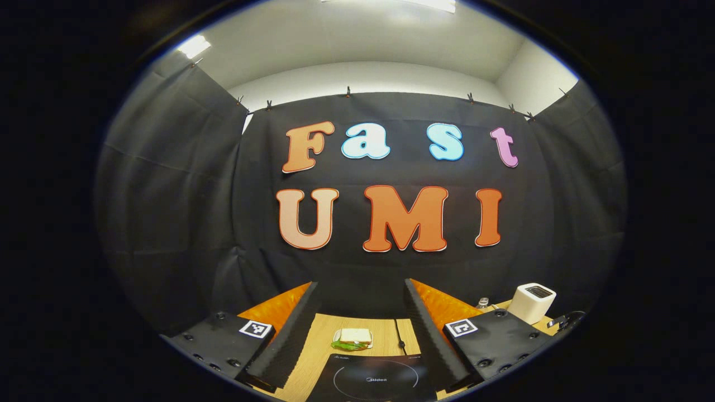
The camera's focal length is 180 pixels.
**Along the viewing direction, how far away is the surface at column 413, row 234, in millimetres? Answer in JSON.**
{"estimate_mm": 587}

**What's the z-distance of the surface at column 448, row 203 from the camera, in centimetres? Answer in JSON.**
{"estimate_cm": 58}

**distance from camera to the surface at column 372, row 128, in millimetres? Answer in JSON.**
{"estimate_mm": 697}

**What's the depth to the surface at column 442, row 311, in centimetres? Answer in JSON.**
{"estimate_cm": 8}

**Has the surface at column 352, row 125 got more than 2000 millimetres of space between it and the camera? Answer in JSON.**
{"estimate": false}

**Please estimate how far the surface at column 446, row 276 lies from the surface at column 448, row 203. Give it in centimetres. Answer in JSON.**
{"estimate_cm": 31}

